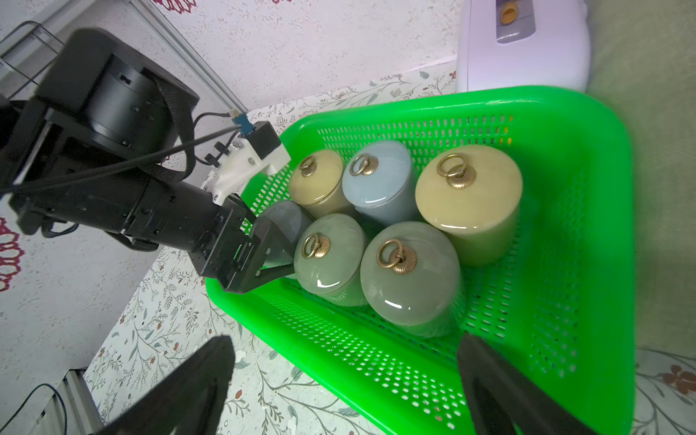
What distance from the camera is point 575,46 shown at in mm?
213

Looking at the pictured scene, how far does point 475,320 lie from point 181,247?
11.07 inches

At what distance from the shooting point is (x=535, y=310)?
0.203m

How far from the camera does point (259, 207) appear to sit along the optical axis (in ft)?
1.168

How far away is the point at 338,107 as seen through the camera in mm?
532

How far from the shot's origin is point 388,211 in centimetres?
25.2

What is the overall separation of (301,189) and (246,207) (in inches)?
3.02

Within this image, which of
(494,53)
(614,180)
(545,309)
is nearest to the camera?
(614,180)

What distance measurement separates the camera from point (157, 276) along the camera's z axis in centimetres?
55.3

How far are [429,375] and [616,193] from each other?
185 mm

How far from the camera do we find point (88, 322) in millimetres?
565

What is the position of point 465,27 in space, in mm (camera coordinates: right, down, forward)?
(141, -203, 284)

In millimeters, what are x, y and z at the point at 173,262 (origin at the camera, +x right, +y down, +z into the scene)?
(-388, 105, 550)

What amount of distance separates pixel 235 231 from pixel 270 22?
1.665 feet

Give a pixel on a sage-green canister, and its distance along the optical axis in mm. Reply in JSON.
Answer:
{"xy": [327, 255], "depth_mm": 229}

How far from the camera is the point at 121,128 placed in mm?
158

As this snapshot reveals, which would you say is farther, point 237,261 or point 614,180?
point 237,261

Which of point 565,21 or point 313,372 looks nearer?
point 313,372
